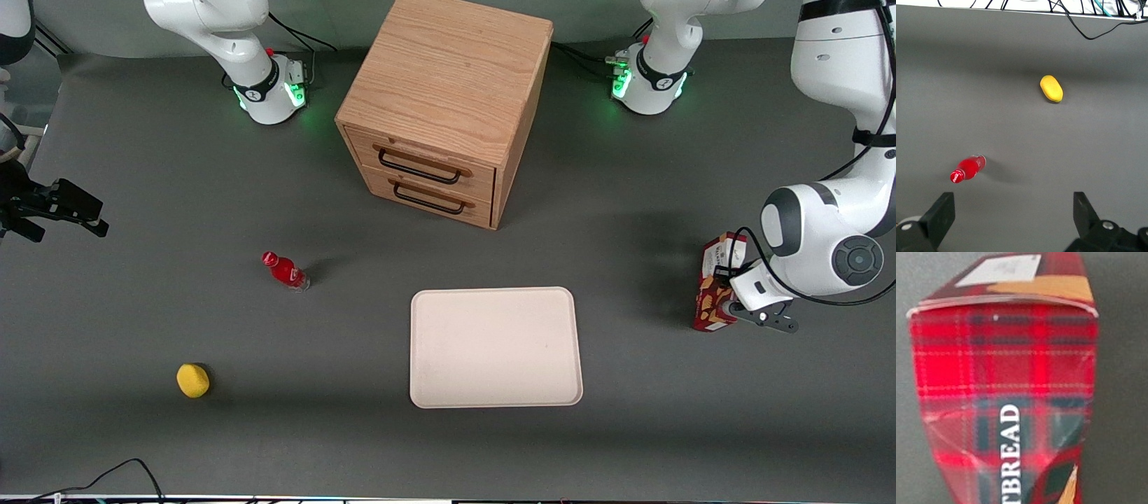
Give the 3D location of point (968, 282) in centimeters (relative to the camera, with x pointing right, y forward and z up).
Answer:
(-1.4, 12.2, 2.5)

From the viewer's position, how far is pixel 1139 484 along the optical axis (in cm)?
21.7

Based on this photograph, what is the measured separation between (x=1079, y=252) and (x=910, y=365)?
3.39 inches

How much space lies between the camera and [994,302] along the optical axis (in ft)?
0.349

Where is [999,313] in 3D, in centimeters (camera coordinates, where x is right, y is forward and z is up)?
(-0.5, 10.7, 1.5)

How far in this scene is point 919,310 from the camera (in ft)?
0.353

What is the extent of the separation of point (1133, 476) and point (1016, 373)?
5.07 inches

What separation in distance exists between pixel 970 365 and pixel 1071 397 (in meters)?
0.025

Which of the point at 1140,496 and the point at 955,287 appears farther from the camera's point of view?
the point at 1140,496

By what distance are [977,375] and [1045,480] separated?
31 millimetres

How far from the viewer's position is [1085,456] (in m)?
0.213

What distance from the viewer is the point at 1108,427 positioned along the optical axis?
0.209m

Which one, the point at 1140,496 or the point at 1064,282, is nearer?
the point at 1064,282

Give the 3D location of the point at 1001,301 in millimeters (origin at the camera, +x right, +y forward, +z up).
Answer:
(-5, 106, 17)

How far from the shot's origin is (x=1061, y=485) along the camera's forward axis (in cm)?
11.6

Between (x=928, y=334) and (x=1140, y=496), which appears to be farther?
(x=1140, y=496)

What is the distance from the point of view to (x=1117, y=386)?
20.3 centimetres

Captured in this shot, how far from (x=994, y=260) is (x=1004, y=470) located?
69mm

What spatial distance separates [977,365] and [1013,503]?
3.5 centimetres

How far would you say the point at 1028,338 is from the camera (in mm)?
107

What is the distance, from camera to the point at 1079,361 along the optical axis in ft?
0.355
